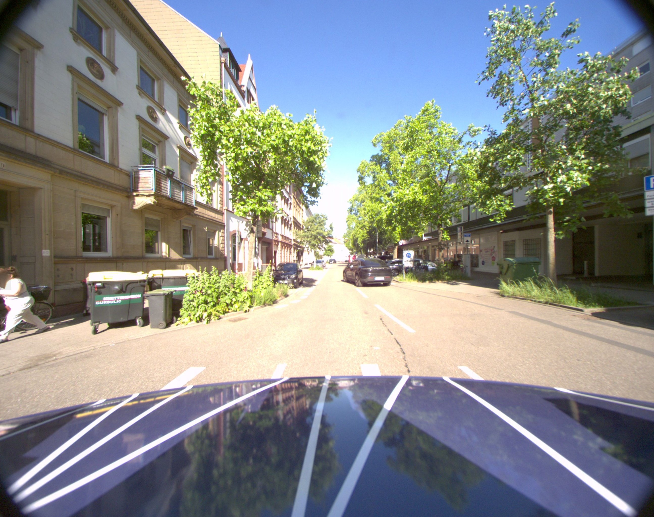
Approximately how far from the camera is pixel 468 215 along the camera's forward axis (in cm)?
2350

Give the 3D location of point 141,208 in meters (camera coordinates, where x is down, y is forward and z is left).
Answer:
(-1.96, 8.63, 7.03)

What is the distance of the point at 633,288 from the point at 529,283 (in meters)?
5.64

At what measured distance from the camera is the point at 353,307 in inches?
320

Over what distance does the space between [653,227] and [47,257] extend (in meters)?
21.6

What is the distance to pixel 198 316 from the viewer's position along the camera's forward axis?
238 inches

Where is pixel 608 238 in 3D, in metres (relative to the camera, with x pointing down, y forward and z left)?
(-1.39, 14.10, -17.21)

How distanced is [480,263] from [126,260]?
25.4m

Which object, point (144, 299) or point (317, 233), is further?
point (317, 233)

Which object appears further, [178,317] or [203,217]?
[203,217]

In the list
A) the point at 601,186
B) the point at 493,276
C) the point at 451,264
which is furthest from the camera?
the point at 451,264

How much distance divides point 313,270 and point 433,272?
59.4ft

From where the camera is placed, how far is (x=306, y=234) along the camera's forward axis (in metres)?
31.4

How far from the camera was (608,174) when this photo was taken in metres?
7.50

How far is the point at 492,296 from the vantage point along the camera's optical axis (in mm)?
10131

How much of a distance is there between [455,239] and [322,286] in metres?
19.3

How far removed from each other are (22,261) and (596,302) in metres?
16.9

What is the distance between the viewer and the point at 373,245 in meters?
43.0

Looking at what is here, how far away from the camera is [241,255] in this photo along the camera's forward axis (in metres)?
19.3

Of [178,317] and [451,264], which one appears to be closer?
[178,317]

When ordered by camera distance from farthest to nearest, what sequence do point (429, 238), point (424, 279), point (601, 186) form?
point (429, 238) > point (424, 279) > point (601, 186)

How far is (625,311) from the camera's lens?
271 inches

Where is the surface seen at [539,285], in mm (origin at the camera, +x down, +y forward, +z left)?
(951, 8783, -8069)
